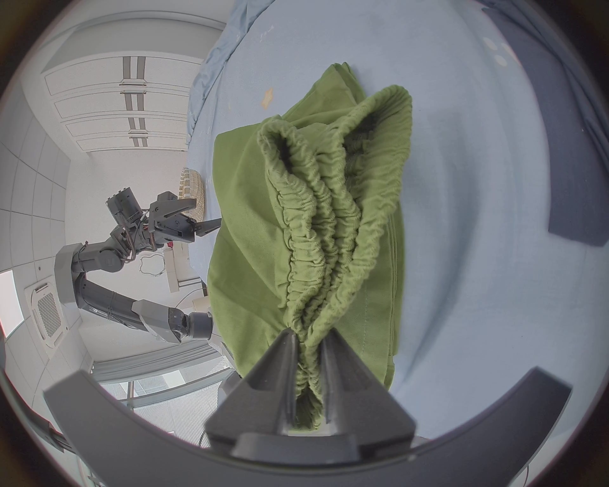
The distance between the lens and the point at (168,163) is 1858 mm.
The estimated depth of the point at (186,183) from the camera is 416 mm.
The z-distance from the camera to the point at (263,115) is 214 mm.
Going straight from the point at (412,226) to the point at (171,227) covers 333 mm.
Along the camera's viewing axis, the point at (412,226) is 98 mm out.
